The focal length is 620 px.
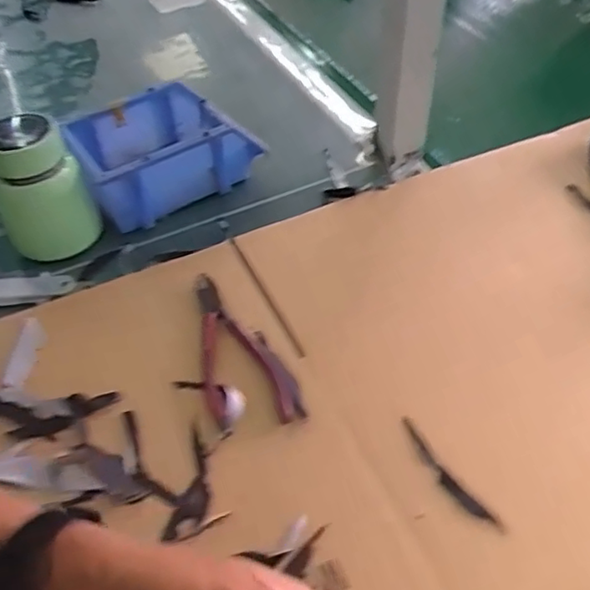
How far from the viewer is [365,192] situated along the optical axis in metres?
0.61

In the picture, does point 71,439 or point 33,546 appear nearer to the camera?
point 33,546

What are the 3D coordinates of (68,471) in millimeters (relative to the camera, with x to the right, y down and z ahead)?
(-155, 121, 432)

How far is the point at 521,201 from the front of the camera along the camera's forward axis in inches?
23.96

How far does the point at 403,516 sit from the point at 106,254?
1.188 ft

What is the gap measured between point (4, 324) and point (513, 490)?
415 millimetres

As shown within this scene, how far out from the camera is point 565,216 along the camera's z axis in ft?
1.95

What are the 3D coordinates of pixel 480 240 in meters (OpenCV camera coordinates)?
(0.172, -0.051, 0.579)

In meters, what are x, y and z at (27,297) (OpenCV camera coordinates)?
(-0.235, 0.002, 0.552)

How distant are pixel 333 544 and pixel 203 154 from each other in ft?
1.22

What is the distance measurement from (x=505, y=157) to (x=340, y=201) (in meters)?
0.19

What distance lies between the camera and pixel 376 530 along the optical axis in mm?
402

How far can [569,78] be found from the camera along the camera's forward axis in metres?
1.00

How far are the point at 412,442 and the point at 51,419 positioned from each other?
261mm

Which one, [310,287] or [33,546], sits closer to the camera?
[33,546]

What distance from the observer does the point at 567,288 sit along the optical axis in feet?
1.77

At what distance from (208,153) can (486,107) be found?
0.63m

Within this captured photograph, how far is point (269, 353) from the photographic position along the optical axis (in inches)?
19.27

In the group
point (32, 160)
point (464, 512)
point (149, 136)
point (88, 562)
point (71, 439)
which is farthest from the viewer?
point (149, 136)

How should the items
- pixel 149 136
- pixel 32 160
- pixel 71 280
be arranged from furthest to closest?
pixel 149 136 > pixel 71 280 > pixel 32 160

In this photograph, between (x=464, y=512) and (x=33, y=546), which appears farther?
(x=464, y=512)

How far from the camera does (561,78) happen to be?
39.53 inches

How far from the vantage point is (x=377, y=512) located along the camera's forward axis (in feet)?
1.34
